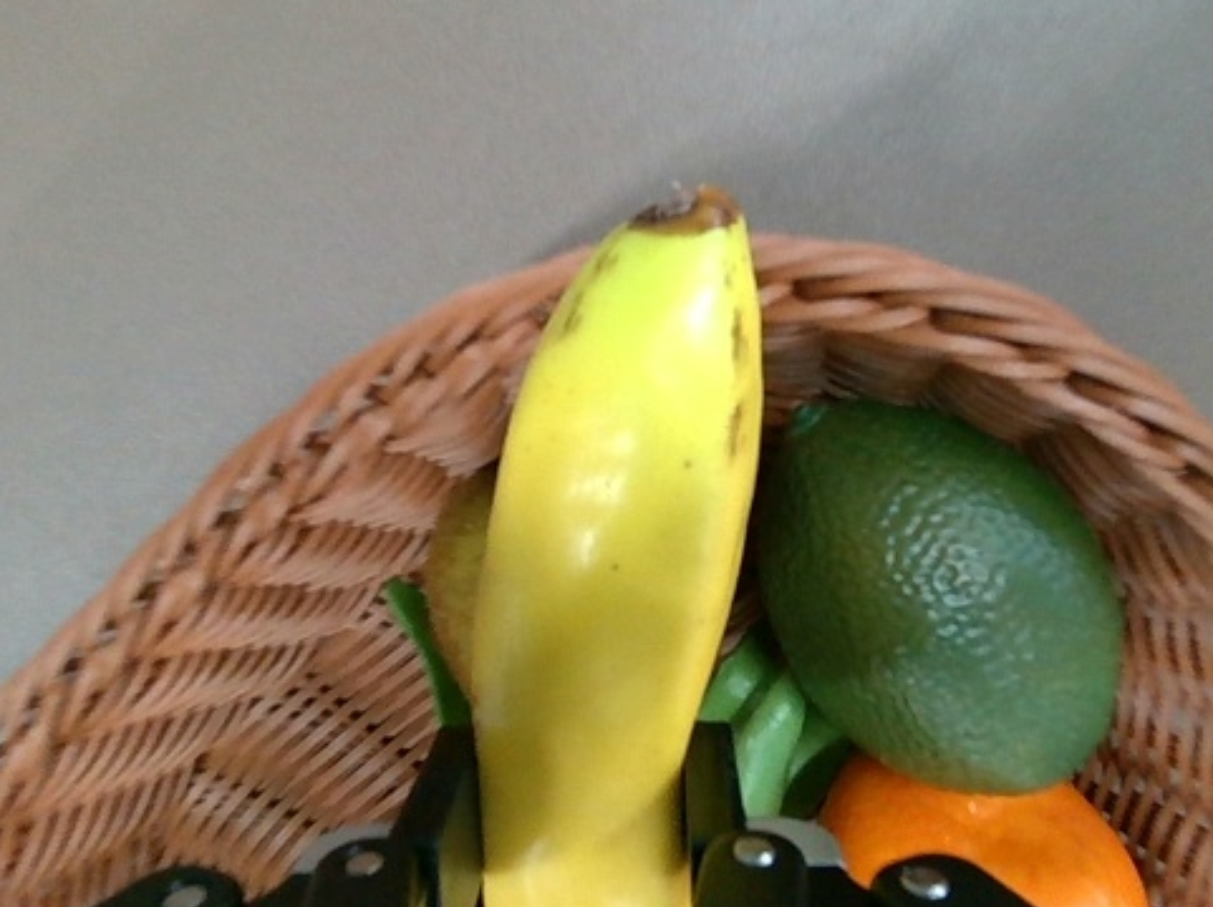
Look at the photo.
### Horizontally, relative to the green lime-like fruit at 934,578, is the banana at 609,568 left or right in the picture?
left

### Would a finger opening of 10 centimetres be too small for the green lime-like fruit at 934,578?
No.

